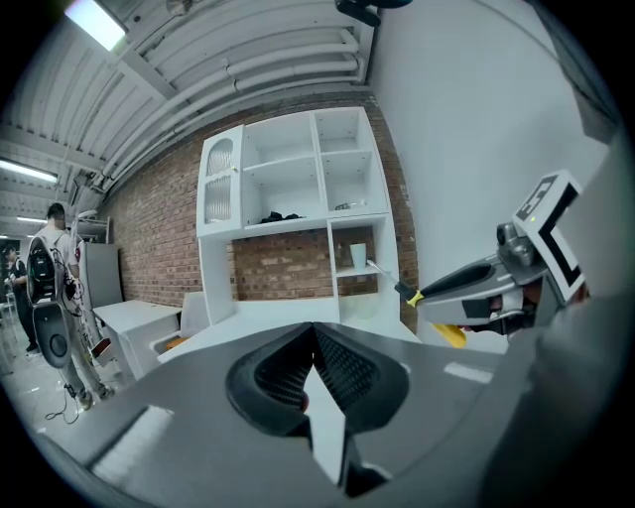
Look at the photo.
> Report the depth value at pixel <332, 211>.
659 mm
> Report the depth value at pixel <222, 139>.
706 mm
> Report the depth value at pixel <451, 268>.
631 mm
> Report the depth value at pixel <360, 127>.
727 mm
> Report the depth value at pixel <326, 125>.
776 mm
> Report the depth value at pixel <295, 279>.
1007 mm
